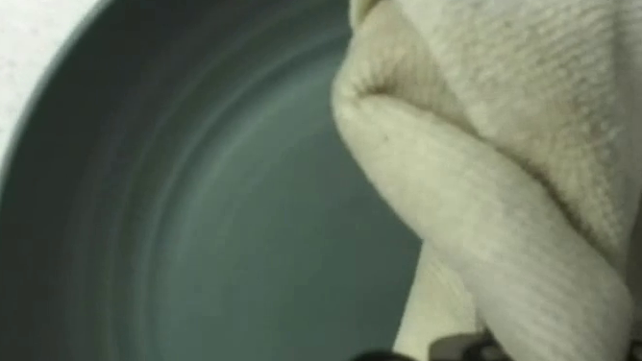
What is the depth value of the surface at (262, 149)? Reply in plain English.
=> The depth is 204 mm.
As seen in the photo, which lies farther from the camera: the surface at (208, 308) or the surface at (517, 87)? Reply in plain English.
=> The surface at (208, 308) is further.
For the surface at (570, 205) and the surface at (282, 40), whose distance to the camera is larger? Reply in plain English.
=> It would be the surface at (282, 40).
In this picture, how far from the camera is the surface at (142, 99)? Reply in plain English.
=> Around 193 mm.
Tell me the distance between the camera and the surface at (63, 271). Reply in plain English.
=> Roughly 209 mm from the viewpoint.
